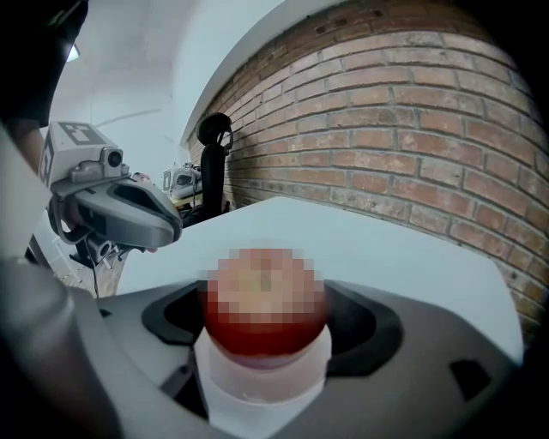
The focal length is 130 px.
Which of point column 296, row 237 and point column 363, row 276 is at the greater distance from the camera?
For point column 296, row 237 versus point column 363, row 276, the deeper object is point column 296, row 237.
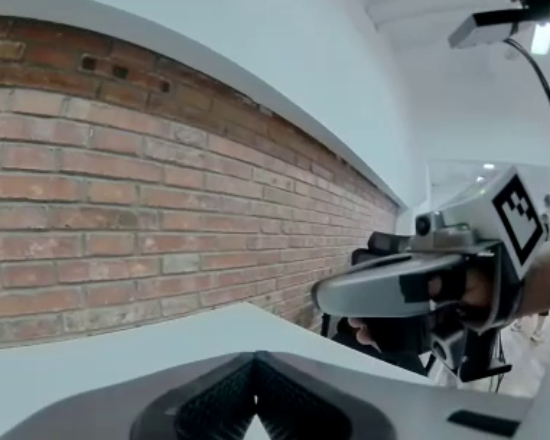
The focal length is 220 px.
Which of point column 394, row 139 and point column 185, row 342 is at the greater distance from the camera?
For point column 394, row 139 versus point column 185, row 342, the deeper object is point column 394, row 139.
